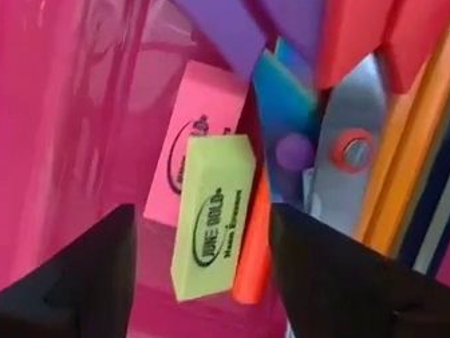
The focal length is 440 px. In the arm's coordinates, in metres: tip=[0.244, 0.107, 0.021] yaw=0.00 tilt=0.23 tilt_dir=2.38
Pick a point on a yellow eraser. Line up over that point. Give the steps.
Yellow eraser: pixel (212, 215)
Where the gripper would land: (206, 205)
Gap right in the picture ≈ 0.002 m
Gap up in the picture ≈ -0.004 m
Picture right, in the arm's axes = (cos(yaw), sin(yaw)) = (cos(0.00), sin(0.00)) = (1.000, 0.000)
Picture up, in the arm's axes = (-sin(yaw), cos(yaw)) = (0.000, 1.000)
Move = gap right · picture right + gap up · picture up = 0.002 · (1.000, 0.000) + (-0.004) · (0.000, 1.000) = (0.002, -0.004) m
Target = tip + move = (0.244, 0.107) + (0.002, -0.004) = (0.246, 0.103) m
Distance to move = √(0.002² + (-0.004)²) = 0.004 m
Lined up before the move (within 0.02 m)? 0.004 < 0.02, so yes
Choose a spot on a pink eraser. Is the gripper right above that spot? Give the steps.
Pink eraser: pixel (201, 122)
Where the gripper would land: (206, 205)
Gap right in the picture ≈ -0.002 m
Gap up in the picture ≈ 0.021 m
Picture right, in the arm's axes = (cos(yaw), sin(yaw)) = (cos(0.00), sin(0.00)) = (1.000, 0.000)
Picture up, in the arm's axes = (-sin(yaw), cos(yaw)) = (0.000, 1.000)
Move = gap right · picture right + gap up · picture up = -0.002 · (1.000, 0.000) + 0.021 · (0.000, 1.000) = (-0.002, 0.021) m
Target = tip + move = (0.244, 0.107) + (-0.002, 0.021) = (0.242, 0.128) m
Distance to move = √((-0.002)² + 0.021²) = 0.021 m
Lined up (within 0.02 m)? 0.021 ≥ 0.02, so no
